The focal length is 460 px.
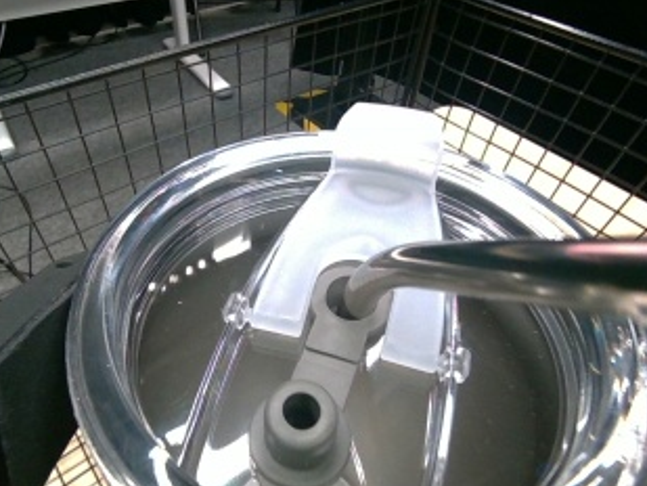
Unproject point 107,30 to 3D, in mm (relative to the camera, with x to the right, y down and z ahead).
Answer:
(-941, -926, 1913)

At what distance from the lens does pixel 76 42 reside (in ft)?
6.04

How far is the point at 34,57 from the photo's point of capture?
1720 mm

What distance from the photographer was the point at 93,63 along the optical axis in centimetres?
172.3

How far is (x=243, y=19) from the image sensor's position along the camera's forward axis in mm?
2154

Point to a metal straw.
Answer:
[558,271]

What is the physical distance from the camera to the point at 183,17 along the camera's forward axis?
1718 mm

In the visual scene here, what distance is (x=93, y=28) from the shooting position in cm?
186.3

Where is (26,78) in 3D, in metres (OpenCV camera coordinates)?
(-1.103, -0.610, 1.603)

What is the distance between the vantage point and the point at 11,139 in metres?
1.34

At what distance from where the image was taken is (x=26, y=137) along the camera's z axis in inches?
54.41
